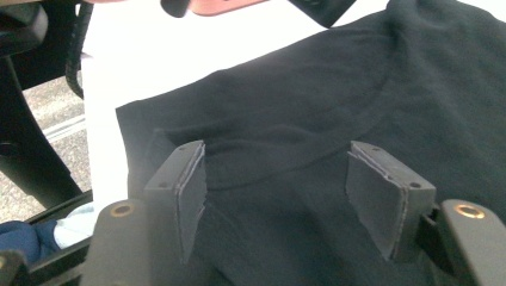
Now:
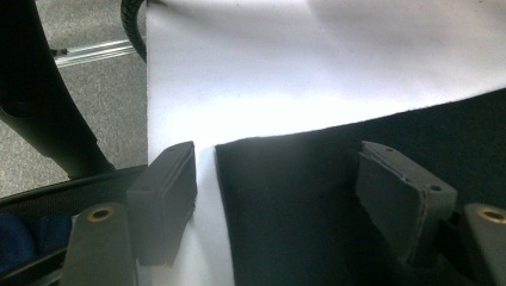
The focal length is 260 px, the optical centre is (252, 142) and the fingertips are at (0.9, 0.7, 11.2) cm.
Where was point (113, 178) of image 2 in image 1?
[85, 197]
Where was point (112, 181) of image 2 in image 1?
[85, 200]
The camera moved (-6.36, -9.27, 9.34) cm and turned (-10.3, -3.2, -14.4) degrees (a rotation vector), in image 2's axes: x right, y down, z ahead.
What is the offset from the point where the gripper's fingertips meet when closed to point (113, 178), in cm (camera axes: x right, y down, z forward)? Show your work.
Same point in image 1: (85, 197)
Lens distortion: small
With the camera's turn undone = (85, 197) rotated by (10.3, 3.2, 14.4) degrees = (104, 109)
Parallax in y = 109 - 178 = -69 px
Pixels from centre = 109 - 142 = -33 px
Depth = (focal length · move down - pixels from centre · move ahead) / parallax = (260 · (-9.27) - (-33) · 9.34) / (-69) = (-2410.2 - (-308.22)) / (-69) = -2101.98 / (-69) = 30.5 cm
Right of the camera = (x - centre x) · depth / focal length = (113 - 252) · 30.5 / 260 = -16.3 cm
Down from the camera = (y - centre y) · depth / focal length = (178 - 142) · 30.5 / 260 = 4.2 cm
From the fingertips = (right, down, depth) - fingertips = (-16.3, 4.2, 30.5) - (0.9, 0.7, 11.2) = (-17.2, 3.5, 19.3) cm
Would closing now pinch that exact spot? no
